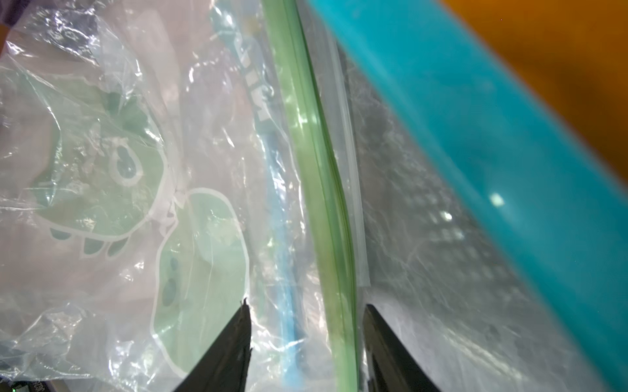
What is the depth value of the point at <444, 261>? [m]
0.118 m
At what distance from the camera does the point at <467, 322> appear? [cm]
11.4 cm
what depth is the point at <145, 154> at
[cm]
17.6 cm
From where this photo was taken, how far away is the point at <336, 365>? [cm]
12.9 cm
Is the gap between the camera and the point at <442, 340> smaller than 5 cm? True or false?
False
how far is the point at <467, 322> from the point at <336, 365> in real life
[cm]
7.5 cm
